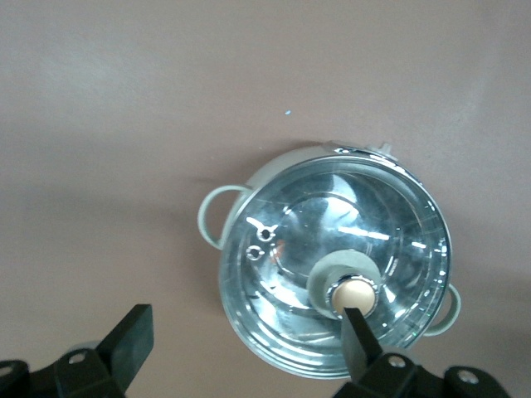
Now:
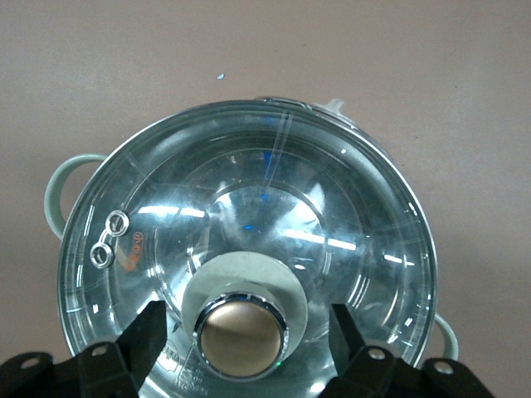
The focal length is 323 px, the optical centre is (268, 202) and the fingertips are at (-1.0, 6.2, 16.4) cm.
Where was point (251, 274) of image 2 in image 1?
[351, 262]
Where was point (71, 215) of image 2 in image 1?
[231, 230]
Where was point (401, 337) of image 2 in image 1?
[421, 304]
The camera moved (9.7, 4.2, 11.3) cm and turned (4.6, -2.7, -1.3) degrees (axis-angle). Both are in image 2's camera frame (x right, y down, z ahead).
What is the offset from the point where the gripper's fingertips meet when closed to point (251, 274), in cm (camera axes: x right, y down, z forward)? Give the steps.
Same point in image 1: (351, 262)
Lens distortion: small
Without the rotation = (351, 262) rotated by (-4.6, 2.7, 1.3) degrees = (367, 292)
Disparity in x = 367 - 251 = 116 px
Pixels from centre = 367 - 268 = 99 px
Depth = (focal length * move right - pixels from centre * move ahead) / disparity = (323 * 9.7 - 99 * 11.3) / 116 = (3133.1 - 1118.7) / 116 = 2014.4 / 116 = 17.4 cm
Right of the camera = (x - centre x) * depth / focal length = (251 - 268) * 17.4 / 323 = -0.9 cm
Down from the camera = (y - centre y) * depth / focal length = (274 - 202) * 17.4 / 323 = 3.9 cm
From the fingertips = (right, down, depth) - fingertips = (-0.9, 3.9, 17.4) - (-1.0, 6.2, 16.4) = (0.1, -2.3, 1.0) cm
Is that point where the fingertips would close? no
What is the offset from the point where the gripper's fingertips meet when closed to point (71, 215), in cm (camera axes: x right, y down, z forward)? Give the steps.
Same point in image 1: (231, 230)
Lens distortion: small
Without the rotation = (231, 230) rotated by (-4.6, 2.7, 1.3) degrees = (245, 256)
Disparity in x = 245 - 71 = 174 px
Pixels from centre = 245 - 268 = -23 px
Depth = (focal length * move right - pixels from centre * move ahead) / disparity = (323 * 9.7 - (-23) * 11.3) / 174 = (3133.1 - (-259.9)) / 174 = 3393 / 174 = 19.5 cm
Right of the camera = (x - centre x) * depth / focal length = (71 - 268) * 19.5 / 323 = -11.9 cm
Down from the camera = (y - centre y) * depth / focal length = (215 - 202) * 19.5 / 323 = 0.8 cm
From the fingertips = (right, down, depth) - fingertips = (-11.9, 0.8, 19.5) - (-1.0, 6.2, 16.4) = (-10.9, -5.4, 3.1) cm
Is that point where the fingertips would close? no
